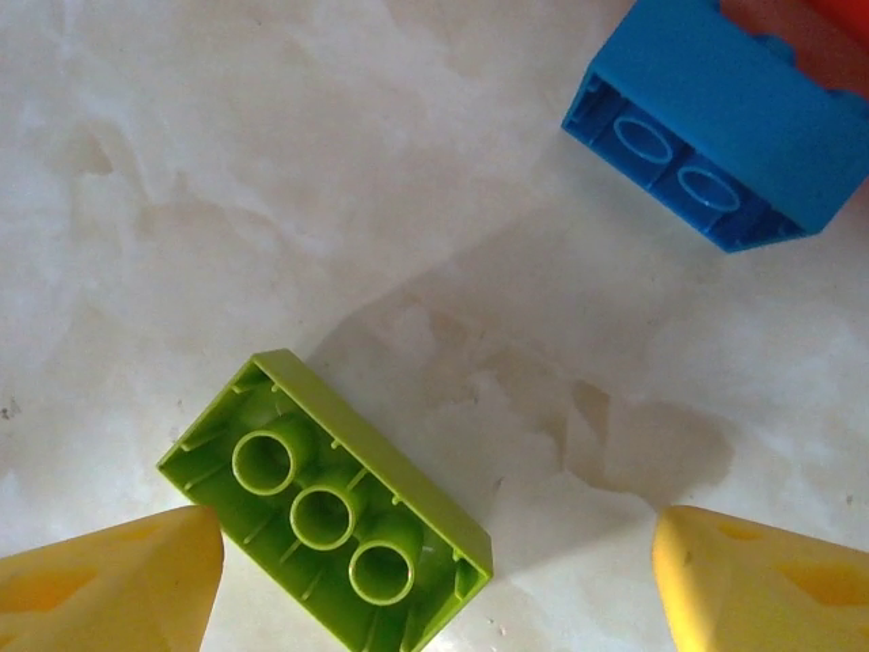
From the camera's view, which of the two is not the leftmost: the blue lego @ [713, 129] or the lime green lego @ [327, 518]?
Answer: The blue lego.
If I'm facing the camera, should I look to my right or left of the lime green lego @ [327, 518] to find the blue lego @ [713, 129]?
Answer: Left.
If the items were numbered upward starting from the bottom of the picture, which of the blue lego @ [713, 129] or the lime green lego @ [327, 518] gets the larger number?
Answer: The blue lego.
